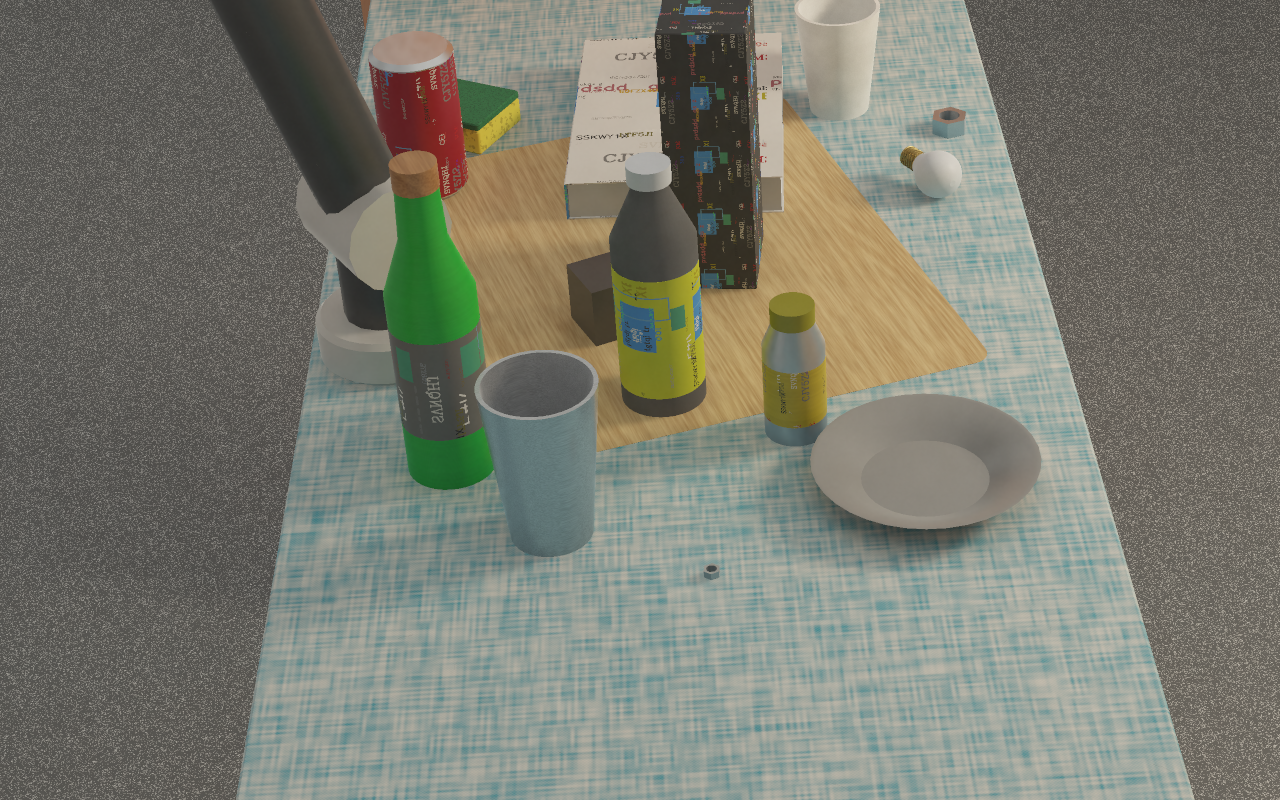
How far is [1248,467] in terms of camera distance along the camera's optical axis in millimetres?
2878

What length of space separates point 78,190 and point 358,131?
2068mm

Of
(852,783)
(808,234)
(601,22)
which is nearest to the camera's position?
(852,783)

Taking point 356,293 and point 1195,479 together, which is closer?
point 356,293

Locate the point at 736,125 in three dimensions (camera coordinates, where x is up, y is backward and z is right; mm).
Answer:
(194, -1741, 68)

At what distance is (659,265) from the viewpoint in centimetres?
162.1

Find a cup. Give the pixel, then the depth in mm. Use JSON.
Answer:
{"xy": [543, 447], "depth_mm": 1511}

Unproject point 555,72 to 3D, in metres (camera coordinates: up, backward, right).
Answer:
(0.282, -2.126, -0.073)

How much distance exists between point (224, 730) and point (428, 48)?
0.984m

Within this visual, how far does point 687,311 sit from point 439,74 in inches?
14.24

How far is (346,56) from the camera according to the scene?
154.21 inches

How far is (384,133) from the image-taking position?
1927 millimetres

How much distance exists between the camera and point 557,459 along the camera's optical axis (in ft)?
4.984

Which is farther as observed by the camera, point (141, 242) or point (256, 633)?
point (141, 242)

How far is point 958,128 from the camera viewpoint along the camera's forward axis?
1.983m

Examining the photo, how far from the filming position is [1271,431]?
2.933 meters

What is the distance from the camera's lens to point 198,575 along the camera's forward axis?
2.839 m

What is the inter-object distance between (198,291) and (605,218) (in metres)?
1.550

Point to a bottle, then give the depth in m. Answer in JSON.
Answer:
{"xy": [434, 334], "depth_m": 1.568}
